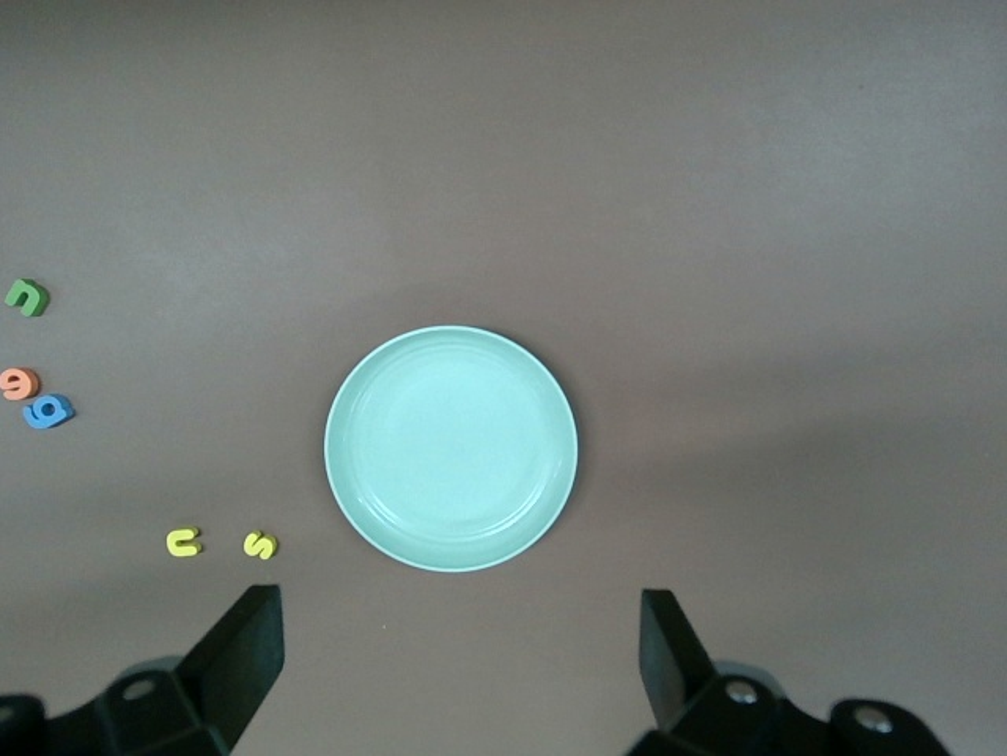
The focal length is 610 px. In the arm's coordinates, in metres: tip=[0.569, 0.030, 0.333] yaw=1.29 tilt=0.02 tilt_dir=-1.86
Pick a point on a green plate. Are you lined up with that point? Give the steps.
Green plate: at (452, 448)
Spot straight below the gripper: (497, 407)
Offset right in the picture: about -0.037 m
Offset up in the picture: about -0.034 m
Picture right, in the arm's axes = (cos(yaw), sin(yaw)) = (cos(1.29), sin(1.29)) = (0.277, 0.961)
Picture up, in the arm's axes = (-sin(yaw), cos(yaw)) = (-0.961, 0.277)
Move = offset right * picture right + offset up * picture up = -0.037 * (0.277, 0.961) + (-0.034) * (-0.961, 0.277) = (0.022, -0.045) m
Target = tip + move = (0.569, 0.030) + (0.022, -0.045) = (0.591, -0.015) m
Length of the move = sqrt(0.022^2 + (-0.045)^2) = 0.050 m
Lined up (within 0.02 m)? 0.050 >= 0.02, so no
